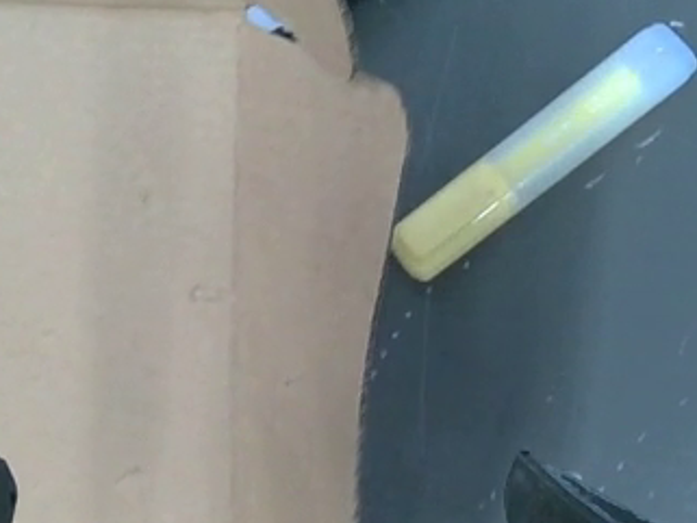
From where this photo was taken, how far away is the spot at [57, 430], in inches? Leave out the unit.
9.9

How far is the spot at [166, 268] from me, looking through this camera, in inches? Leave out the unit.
8.8

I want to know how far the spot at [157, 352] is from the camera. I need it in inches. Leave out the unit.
9.1

